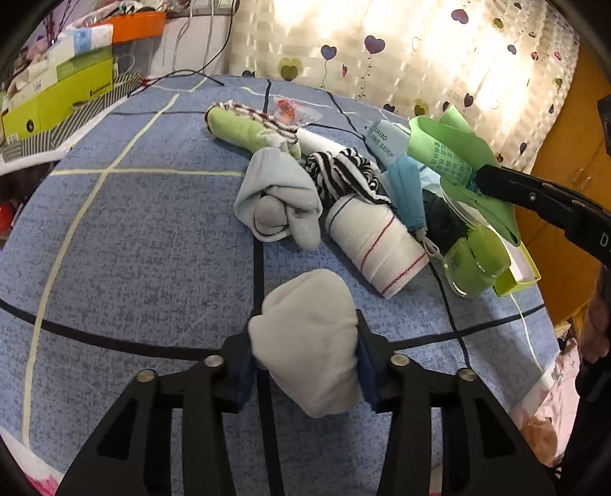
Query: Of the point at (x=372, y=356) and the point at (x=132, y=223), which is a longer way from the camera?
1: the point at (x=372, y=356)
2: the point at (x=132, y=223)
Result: 2
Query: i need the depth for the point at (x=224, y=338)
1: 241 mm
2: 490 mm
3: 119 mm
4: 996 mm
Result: 3
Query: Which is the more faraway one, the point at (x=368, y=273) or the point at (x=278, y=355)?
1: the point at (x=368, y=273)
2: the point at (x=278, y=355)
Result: 1
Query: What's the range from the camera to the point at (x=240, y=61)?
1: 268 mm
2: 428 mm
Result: 2
